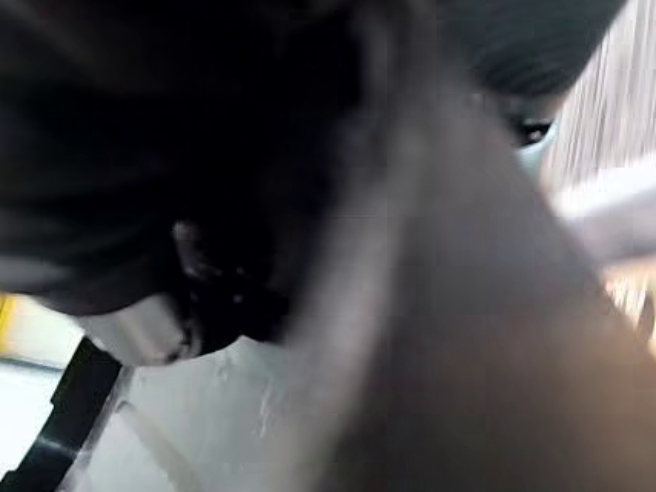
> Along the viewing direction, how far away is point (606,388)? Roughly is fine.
10 cm.
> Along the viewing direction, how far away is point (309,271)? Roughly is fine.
9 cm.
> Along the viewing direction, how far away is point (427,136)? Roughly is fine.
9 cm.
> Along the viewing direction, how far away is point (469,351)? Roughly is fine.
8 cm.
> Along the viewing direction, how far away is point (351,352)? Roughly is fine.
8 cm.
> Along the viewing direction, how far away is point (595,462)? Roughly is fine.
9 cm.
